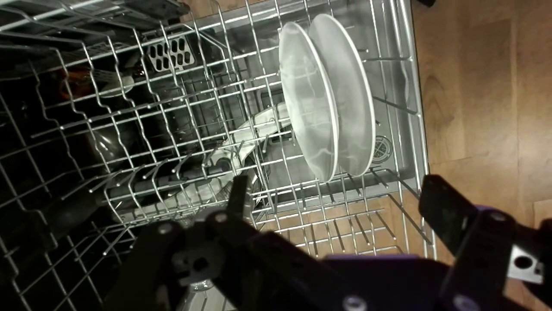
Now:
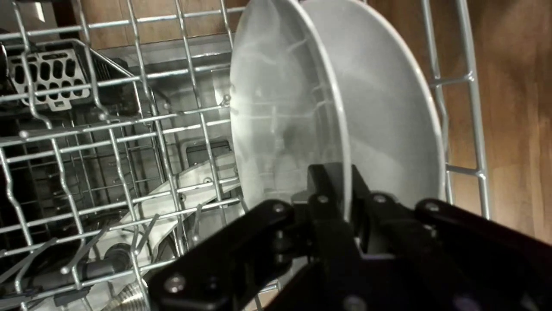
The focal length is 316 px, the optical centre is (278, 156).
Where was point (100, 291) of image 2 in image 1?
[215, 184]
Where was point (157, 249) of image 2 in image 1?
[244, 161]
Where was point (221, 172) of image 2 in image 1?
[280, 114]
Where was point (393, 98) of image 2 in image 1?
[355, 77]
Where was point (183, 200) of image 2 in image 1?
[258, 132]
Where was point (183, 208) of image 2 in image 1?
[257, 137]
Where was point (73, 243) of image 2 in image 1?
[199, 156]
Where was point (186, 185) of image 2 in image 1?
[259, 123]
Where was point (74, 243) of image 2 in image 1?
[200, 156]
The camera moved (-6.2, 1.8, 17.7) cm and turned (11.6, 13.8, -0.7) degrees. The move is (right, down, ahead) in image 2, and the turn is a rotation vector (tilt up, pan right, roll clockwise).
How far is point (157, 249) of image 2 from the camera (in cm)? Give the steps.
In image 1: (244, 161)
Lens distortion: small
Without the rotation = (244, 161) rotated by (-11.6, -13.8, 0.7) degrees = (161, 228)
Disparity in y = 228 − 249 = -21 px
Pixels from centre = 228 − 156 = 72 px
Depth = (focal length × move down − pixels from centre × move ahead) ÷ disparity = (316 × 1.8 − 72 × 17.7) ÷ (-21) = (568.8 − 1274.4) ÷ (-21) = -705.6 ÷ (-21) = 33.6 cm
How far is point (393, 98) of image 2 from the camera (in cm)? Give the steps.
In image 1: (355, 77)
Lens distortion: small
Without the rotation = (355, 77) rotated by (-11.6, -13.8, 0.7) degrees = (277, 145)
Disparity in x = 277 − 393 = -116 px
Pixels from centre = 277 − 278 = -1 px
Depth = (focal length × move right − pixels from centre × move ahead) ÷ disparity = (316 × (-6.2) − (-1) × 17.7) ÷ (-116) = (-1959.2 − (-17.7)) ÷ (-116) = -1941.5 ÷ (-116) = 16.7 cm
